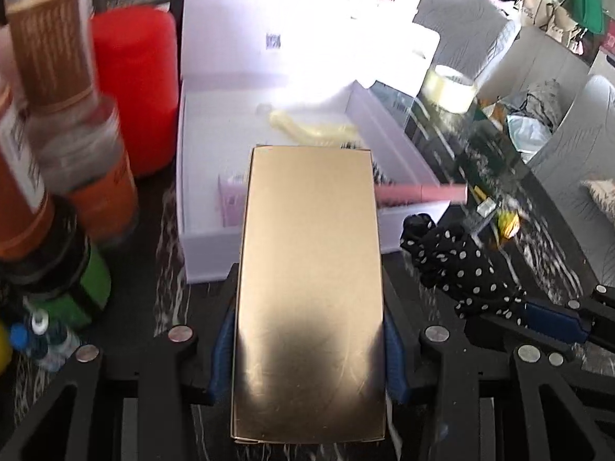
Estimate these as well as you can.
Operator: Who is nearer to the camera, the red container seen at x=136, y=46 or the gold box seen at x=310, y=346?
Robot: The gold box
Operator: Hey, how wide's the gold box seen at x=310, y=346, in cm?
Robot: 4 cm
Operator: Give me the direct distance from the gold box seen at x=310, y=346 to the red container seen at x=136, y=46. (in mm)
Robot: 243 mm
